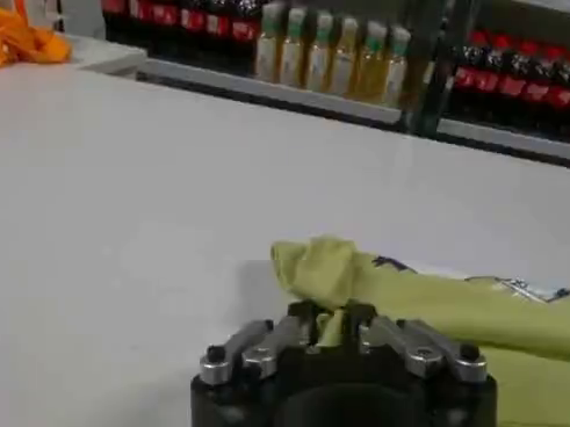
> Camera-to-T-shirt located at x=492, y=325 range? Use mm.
Looks like 212mm.
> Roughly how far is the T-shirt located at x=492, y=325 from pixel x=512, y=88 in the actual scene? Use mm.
Just about 1064mm.
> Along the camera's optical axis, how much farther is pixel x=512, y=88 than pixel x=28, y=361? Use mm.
Approximately 865mm.
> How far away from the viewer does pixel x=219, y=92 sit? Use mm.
1292mm, roughly.
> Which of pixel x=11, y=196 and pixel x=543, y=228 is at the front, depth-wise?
Pixel x=11, y=196 is in front.
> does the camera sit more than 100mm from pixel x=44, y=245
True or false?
true
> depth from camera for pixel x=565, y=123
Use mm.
Its depth is about 1073mm.
